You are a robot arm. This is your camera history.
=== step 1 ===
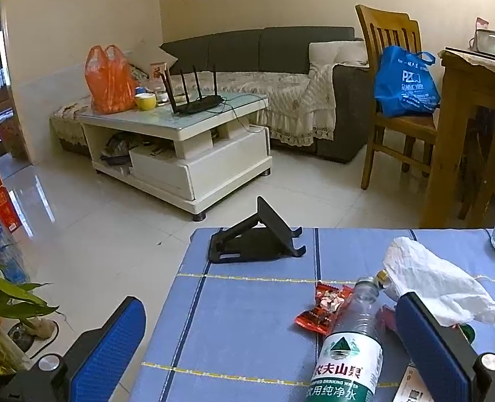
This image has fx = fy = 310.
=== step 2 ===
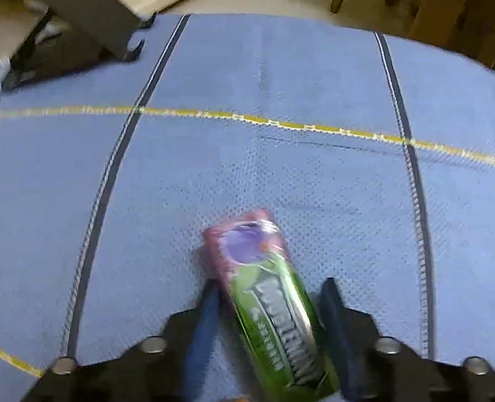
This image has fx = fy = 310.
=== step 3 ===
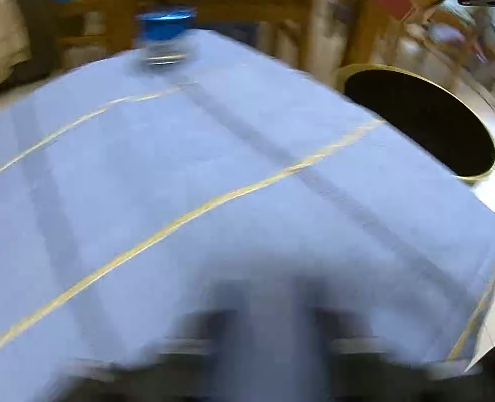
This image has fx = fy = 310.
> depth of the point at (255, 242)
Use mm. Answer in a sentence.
The depth is 174 mm.
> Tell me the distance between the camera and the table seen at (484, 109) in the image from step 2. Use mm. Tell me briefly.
Looks like 176 mm.
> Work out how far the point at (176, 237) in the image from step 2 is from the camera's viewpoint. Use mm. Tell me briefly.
About 136 mm from the camera.
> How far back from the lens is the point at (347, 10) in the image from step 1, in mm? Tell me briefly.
Approximately 2019 mm.
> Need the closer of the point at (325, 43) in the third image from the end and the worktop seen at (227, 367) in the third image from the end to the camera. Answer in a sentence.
That's the worktop seen at (227, 367) in the third image from the end.
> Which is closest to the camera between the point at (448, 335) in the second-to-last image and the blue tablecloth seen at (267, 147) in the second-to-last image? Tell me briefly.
Closer: the point at (448, 335) in the second-to-last image
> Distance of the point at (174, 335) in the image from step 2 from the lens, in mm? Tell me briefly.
About 83 mm from the camera.
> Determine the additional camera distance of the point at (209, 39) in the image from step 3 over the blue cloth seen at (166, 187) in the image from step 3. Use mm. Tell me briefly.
About 169 mm.
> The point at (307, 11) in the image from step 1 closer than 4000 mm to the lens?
Yes.
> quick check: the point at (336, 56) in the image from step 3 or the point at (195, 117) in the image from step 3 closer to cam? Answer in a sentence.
It's the point at (195, 117) in the image from step 3.
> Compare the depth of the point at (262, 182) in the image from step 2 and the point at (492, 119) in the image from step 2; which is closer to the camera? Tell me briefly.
The point at (262, 182) in the image from step 2.
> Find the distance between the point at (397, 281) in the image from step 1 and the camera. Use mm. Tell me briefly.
Estimated at 278 mm.
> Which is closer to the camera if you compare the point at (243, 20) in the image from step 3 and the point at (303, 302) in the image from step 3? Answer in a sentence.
It looks like the point at (303, 302) in the image from step 3 is nearer.
